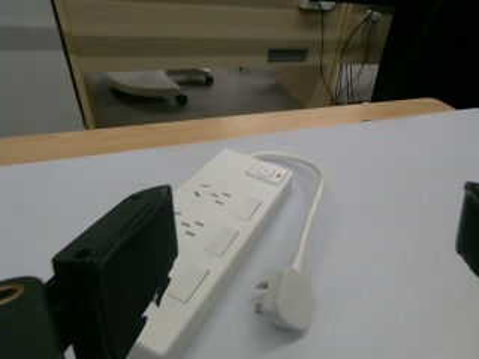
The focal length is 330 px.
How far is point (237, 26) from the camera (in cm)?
141.3
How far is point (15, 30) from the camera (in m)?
1.06
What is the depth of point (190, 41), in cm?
137.2
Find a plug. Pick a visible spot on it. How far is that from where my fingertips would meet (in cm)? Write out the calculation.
Where the fingertips would meet: at (311, 198), depth ≈ 11.2 cm
Plug: at (286, 305), depth ≈ 21.6 cm
Forward = object depth - fingertip depth = 21.6 - 11.2 = 10.4 cm
Right of the fingertips ≈ -0.6 cm
Down from the fingertips ≈ 7.8 cm
Distance = sqrt(forward^2 + right^2 + down^2) = sqrt(10.4^2 + (-0.6)^2 + 7.8^2) = 13.0 cm
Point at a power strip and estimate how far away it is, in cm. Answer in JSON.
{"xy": [229, 198], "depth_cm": 30.1}
